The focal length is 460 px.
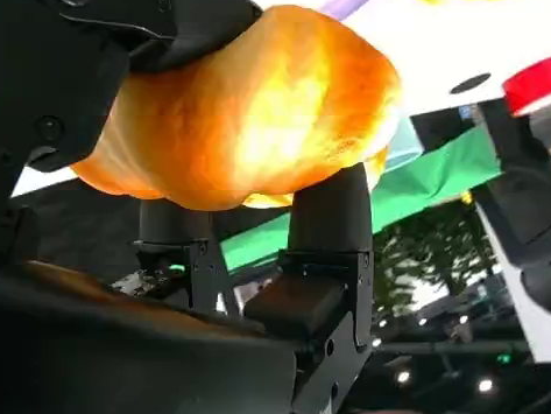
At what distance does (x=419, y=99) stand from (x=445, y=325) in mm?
5428

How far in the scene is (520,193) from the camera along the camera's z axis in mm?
1318

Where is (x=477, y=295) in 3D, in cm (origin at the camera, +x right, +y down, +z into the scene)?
(238.6, 104.8, 522.0)

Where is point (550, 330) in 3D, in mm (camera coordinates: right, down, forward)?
(1571, 705, 2473)

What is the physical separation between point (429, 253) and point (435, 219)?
36.7 centimetres

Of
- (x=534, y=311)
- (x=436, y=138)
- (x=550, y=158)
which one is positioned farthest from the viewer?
(x=534, y=311)

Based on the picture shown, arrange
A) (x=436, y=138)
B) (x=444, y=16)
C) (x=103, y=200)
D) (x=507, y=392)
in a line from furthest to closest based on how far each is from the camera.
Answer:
1. (x=507, y=392)
2. (x=436, y=138)
3. (x=103, y=200)
4. (x=444, y=16)

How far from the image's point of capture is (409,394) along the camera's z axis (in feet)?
17.14

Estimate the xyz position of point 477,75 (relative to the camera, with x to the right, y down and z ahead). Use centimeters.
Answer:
(25.8, -16.9, 57.7)

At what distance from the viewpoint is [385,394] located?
5.36m

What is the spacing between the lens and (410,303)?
4.82m

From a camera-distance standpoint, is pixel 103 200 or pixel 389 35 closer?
pixel 389 35

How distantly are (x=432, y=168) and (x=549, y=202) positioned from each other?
20.78 inches

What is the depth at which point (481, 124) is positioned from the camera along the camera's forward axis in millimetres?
1094

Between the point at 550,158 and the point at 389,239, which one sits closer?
the point at 550,158

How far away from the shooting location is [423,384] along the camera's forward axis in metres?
5.18

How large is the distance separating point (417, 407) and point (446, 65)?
551.3 centimetres

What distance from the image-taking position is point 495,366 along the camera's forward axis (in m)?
4.90

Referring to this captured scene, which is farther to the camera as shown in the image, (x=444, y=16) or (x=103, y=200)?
(x=103, y=200)

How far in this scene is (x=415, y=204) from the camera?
105.8 cm

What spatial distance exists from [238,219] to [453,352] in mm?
5114

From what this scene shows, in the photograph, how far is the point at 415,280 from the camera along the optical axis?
15.750 feet

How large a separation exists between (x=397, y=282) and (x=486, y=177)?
12.705ft
